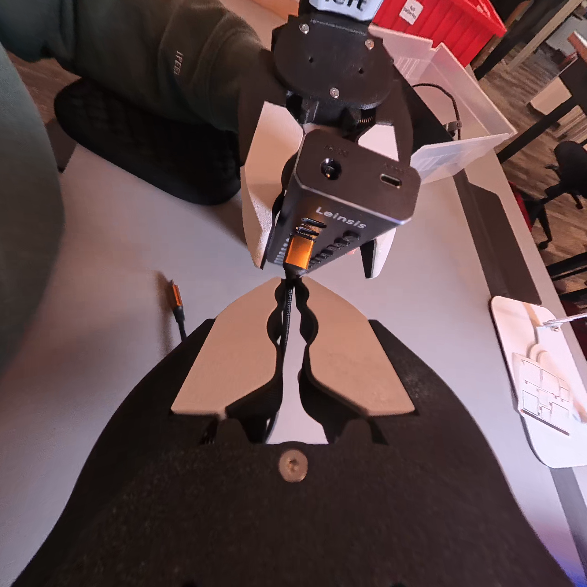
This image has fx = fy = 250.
Say the depth of the spot at pixel [356, 156].
about 9.7cm

Seen from the camera, which is farther off, the spot at pixel [575, 125] or the spot at pixel [392, 213]?
the spot at pixel [575, 125]

How much farther into the scene does the spot at pixel [508, 69] lie than the spot at pixel [475, 32]?
about 353.5cm

Give me the range from the camera to the spot at pixel [558, 316].
about 43.7cm

Let me know the depth of the spot at pixel [376, 94].
about 14.6cm

Let me check the distance from the spot at pixel [508, 69] to the spot at pixel [376, 94].
about 641.2cm

